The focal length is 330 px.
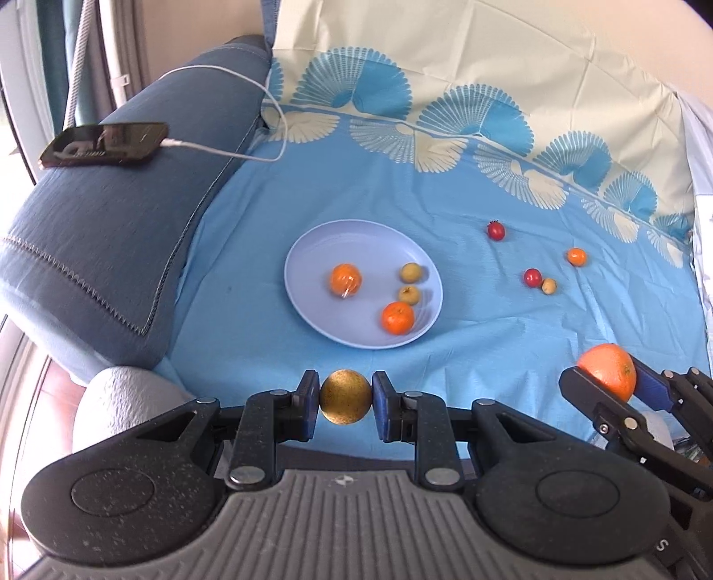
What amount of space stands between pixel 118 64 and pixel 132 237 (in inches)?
24.64

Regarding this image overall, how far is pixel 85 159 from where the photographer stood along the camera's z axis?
0.245 meters

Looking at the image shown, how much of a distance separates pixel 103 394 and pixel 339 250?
12.93 inches

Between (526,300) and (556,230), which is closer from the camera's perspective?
(526,300)

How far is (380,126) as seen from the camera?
25.56 inches

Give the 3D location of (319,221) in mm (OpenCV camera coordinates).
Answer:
(-40, -111, 469)

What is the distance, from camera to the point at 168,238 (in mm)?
339

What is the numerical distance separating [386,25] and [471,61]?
19.6 cm

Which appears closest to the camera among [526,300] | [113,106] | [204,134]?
[204,134]

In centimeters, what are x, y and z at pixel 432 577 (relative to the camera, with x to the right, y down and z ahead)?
(1.3, 4.2, 3.6)

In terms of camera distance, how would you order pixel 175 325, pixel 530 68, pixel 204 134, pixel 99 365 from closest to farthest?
pixel 99 365
pixel 175 325
pixel 204 134
pixel 530 68

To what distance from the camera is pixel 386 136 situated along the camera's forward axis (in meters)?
0.632

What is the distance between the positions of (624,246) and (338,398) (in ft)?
2.785

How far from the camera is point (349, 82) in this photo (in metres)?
0.599

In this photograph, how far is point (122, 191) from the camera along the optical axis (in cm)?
26.3

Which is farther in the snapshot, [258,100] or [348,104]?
[348,104]

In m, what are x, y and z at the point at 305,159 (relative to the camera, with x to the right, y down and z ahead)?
(-0.075, -0.253, 0.564)

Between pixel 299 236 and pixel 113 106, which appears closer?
pixel 299 236

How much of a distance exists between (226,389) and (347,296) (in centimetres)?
17.3

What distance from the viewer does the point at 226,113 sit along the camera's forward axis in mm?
435

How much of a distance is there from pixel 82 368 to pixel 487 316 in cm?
49.9

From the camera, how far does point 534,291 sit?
0.464 m

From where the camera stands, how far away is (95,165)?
9.95 inches
